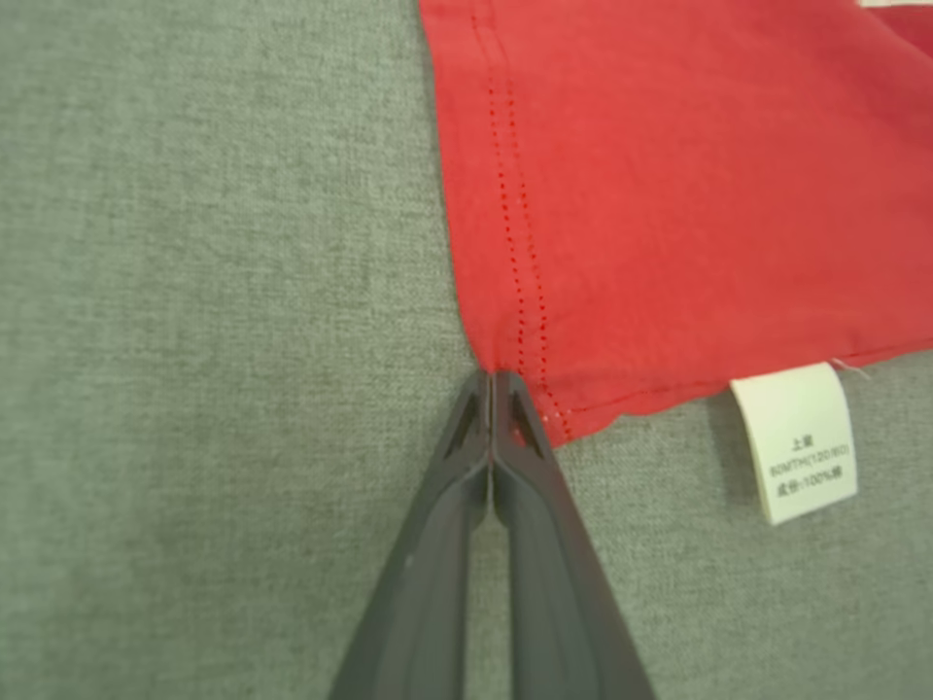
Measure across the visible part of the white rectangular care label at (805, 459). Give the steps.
Physical span ≈ 3.1 cm
Opposite edges: (782, 372), (818, 508)
Span in pixels = √((818 − 782)² + (508 − 372)²) = 141 px
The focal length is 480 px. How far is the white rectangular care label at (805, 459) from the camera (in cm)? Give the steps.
Depth = focal length × physical span ÷ span in pixels = 480 × 3.1 ÷ 141 = 10.6 cm
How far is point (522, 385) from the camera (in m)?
0.09
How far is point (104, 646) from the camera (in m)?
0.07
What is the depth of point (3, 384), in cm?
7.4
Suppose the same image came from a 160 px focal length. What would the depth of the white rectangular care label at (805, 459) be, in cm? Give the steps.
Depth = focal length × physical span ÷ span in pixels = 160 × 3.1 ÷ 141 = 3.5 cm
